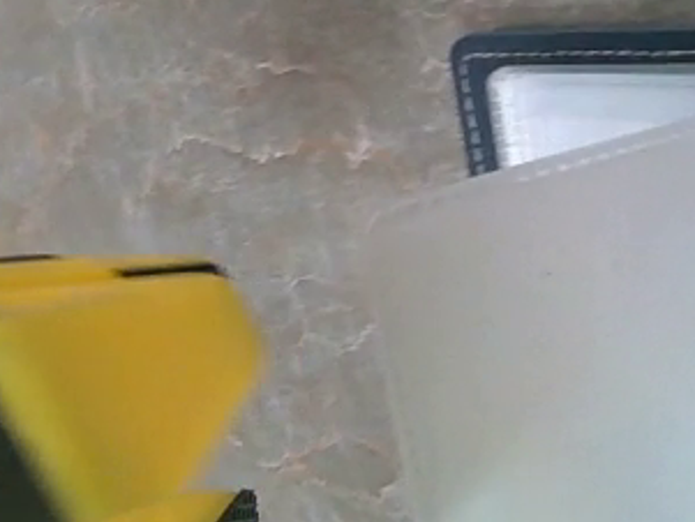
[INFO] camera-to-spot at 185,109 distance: 25.5 centimetres
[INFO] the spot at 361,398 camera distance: 23.0 centimetres
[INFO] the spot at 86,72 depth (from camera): 31.0 centimetres
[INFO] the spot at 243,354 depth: 13.2 centimetres
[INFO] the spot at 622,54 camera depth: 12.3 centimetres
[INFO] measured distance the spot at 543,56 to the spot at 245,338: 6.1 centimetres
